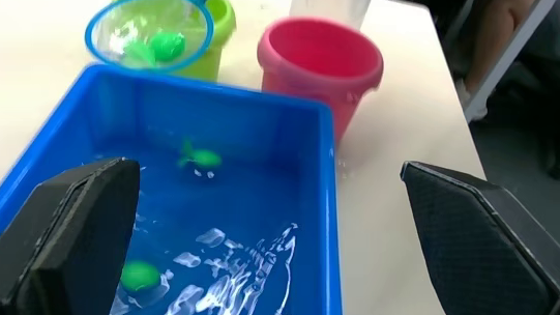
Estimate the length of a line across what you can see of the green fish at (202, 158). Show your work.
Real size: about 3.4 cm
Endpoints: (181, 152), (219, 164)
Size in pixels = sqrt((219 - 181)^2 + (164 - 152)^2) = 40 px
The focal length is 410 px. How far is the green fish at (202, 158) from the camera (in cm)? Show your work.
Depth = focal length * real size / size in pixels = 410 * 3.4 / 40 = 34.9 cm
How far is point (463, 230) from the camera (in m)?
0.07
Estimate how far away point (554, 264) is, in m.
0.06
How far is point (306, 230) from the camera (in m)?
0.27
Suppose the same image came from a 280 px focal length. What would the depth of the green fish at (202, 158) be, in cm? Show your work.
Depth = focal length * real size / size in pixels = 280 * 3.4 / 40 = 23.8 cm
